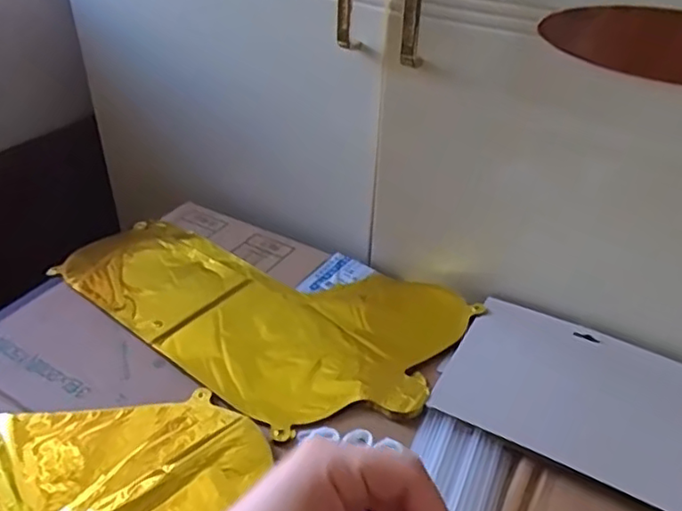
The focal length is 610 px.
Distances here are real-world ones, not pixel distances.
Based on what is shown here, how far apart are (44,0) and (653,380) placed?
40.00 inches

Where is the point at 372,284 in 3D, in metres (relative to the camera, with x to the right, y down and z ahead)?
(0.034, 0.031, 0.654)

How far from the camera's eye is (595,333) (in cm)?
58.0

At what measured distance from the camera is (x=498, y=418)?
499 mm

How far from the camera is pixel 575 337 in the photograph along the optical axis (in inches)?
22.69

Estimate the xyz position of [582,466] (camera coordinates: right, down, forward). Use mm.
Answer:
(185, 161, 471)

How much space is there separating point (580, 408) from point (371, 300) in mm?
221

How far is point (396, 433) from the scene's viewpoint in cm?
48.9

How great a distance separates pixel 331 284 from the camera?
652 mm

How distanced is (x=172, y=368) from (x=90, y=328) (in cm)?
9.4

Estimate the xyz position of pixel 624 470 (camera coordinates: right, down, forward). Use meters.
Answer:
(0.214, 0.162, 0.464)

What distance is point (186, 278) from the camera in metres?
0.643

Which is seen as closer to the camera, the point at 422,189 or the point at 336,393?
the point at 336,393

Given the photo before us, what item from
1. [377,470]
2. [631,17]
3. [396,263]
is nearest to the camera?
[377,470]

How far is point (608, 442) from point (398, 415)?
0.545 ft

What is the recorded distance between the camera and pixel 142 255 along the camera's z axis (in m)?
0.681

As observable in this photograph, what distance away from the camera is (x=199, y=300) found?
61.0 cm

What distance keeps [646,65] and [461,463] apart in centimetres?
33.0

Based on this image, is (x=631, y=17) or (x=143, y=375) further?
(x=143, y=375)

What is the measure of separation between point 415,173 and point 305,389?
0.862 ft

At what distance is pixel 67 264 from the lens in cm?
66.0

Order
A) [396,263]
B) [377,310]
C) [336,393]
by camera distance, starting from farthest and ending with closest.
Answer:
[396,263], [377,310], [336,393]

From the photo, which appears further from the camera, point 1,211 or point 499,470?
point 1,211
